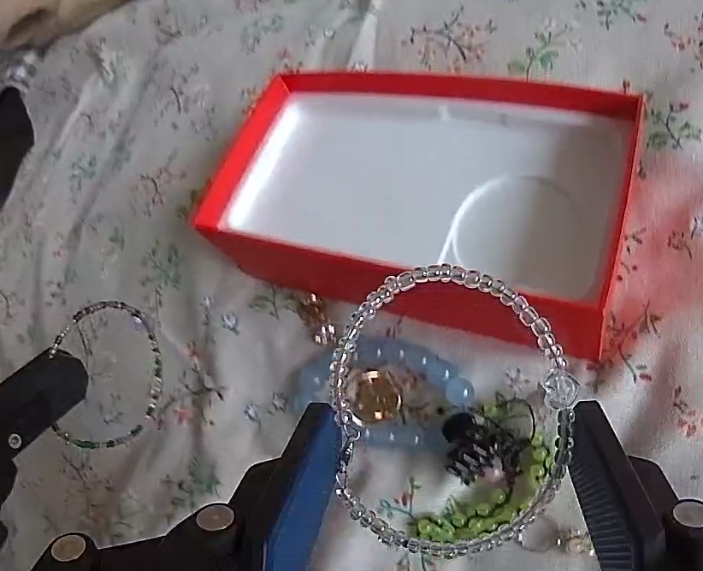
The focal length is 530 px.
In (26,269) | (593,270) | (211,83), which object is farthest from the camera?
(26,269)

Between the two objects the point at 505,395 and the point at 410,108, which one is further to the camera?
the point at 410,108

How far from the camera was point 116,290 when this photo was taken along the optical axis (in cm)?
33.0

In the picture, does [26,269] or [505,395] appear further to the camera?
[26,269]

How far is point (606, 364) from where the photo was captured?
0.617 ft

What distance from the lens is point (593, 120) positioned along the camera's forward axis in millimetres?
188

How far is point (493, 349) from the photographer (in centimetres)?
21.2

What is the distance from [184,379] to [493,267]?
0.176 metres

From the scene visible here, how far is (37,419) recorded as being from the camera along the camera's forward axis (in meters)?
0.142

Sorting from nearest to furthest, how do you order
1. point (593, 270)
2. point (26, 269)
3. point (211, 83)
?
point (593, 270) → point (211, 83) → point (26, 269)

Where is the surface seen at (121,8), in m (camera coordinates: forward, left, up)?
(0.488, 0.271, 0.298)

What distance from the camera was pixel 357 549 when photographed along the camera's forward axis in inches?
7.85

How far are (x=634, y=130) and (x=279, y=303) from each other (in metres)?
0.186

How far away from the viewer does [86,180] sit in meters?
0.437

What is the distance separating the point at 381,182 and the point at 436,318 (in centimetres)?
6.4

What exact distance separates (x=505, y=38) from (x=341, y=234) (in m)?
0.156

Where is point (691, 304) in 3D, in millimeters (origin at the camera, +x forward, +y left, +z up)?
(177, -134, -8)

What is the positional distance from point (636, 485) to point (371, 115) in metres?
0.209

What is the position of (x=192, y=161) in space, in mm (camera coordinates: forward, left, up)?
(337, 109, 81)

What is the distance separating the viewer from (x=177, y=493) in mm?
247

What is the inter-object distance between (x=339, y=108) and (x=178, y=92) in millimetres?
197

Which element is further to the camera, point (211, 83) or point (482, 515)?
point (211, 83)

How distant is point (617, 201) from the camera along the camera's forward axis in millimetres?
172
